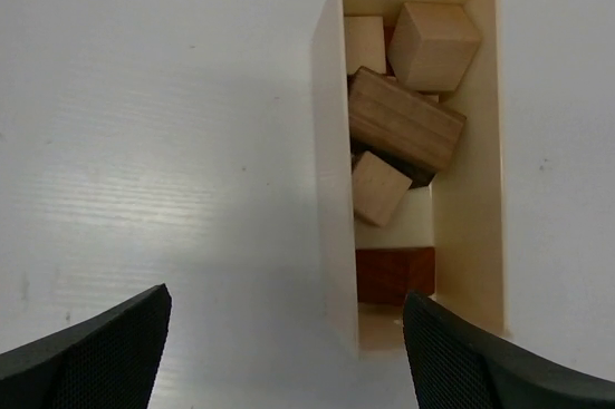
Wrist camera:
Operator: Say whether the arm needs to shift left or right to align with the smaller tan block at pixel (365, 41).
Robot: Hmm, right.
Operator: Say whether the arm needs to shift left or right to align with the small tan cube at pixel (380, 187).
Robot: Hmm, right.
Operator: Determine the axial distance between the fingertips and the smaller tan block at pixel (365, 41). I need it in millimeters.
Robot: 135 millimeters in the pointing direction.
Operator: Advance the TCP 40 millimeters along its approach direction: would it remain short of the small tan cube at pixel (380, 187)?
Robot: Yes.
